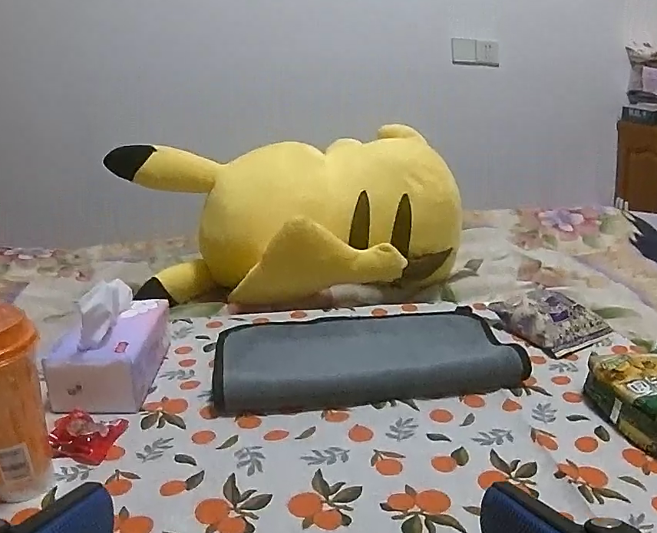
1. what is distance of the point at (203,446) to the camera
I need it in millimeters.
434mm
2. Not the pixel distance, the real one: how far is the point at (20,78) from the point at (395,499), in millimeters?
1819mm
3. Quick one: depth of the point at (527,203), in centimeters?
197.3cm
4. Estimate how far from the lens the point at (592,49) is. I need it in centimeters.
183.9cm
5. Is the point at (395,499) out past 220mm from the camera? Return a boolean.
true
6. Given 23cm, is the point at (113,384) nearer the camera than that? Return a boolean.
false
